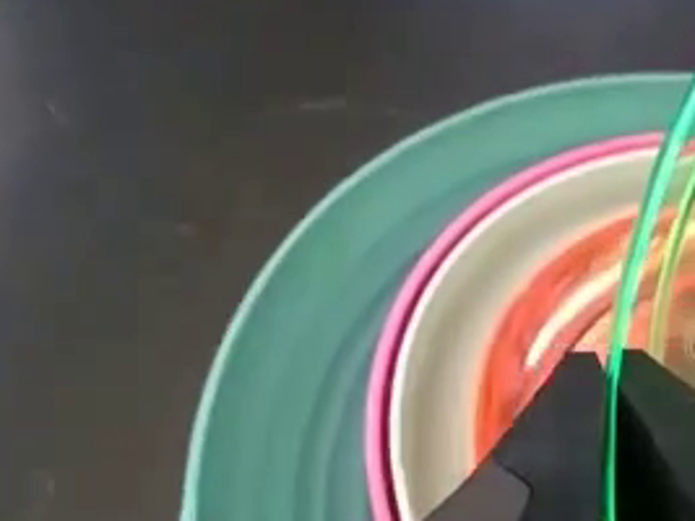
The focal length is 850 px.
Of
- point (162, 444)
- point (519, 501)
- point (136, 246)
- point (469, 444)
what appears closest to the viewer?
point (519, 501)

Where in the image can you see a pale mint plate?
[449, 347]

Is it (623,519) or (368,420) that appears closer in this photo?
(623,519)

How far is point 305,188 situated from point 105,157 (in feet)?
0.242

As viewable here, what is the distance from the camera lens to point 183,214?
295 mm

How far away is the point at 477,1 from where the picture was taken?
0.367m

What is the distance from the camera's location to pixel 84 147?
324 mm

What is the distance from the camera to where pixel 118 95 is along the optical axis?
343 millimetres

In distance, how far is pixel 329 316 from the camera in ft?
0.712

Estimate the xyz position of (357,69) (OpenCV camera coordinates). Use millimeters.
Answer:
(5, -76, 341)

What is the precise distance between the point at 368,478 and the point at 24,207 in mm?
174

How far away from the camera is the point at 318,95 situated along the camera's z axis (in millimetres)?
333

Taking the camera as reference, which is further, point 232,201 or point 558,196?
point 232,201

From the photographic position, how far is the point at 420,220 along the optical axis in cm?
23.5

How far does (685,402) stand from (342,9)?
1.035ft

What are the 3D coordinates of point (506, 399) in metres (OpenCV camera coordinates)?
(0.037, 0.032, 0.192)

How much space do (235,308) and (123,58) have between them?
144 millimetres

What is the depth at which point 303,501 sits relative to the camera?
18.8 centimetres
